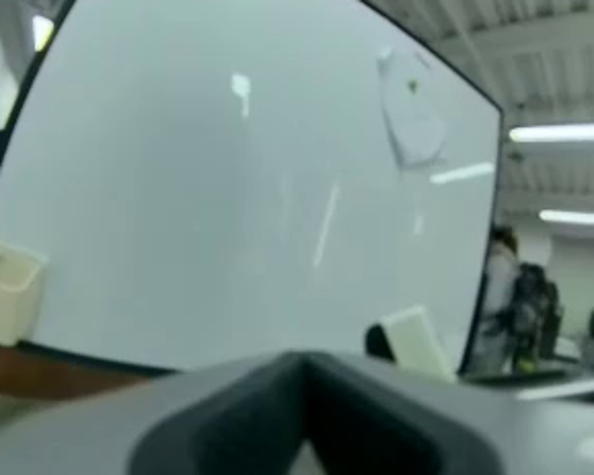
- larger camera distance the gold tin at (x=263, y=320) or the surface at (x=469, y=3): can't see any gold tin
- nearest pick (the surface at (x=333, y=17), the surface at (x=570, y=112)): the surface at (x=333, y=17)
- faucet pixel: not in this picture
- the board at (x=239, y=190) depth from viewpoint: 0.538m
